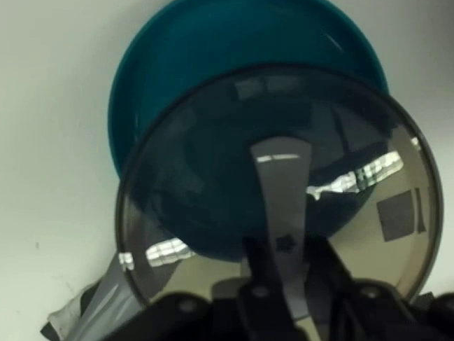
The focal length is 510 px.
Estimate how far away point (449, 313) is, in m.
0.117
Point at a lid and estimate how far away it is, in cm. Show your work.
Pixel: (284, 156)
Edge pixels: (124, 172), (441, 207)
Apparent size = √((441 − 124)² + (207 − 172)²) = 319 px
Physical size ≈ 10.8 cm
Depth = focal length × physical size / apparent size = 510 × 10.8 / 319 = 17.3 cm
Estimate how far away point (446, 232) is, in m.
0.230
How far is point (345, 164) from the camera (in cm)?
17.2
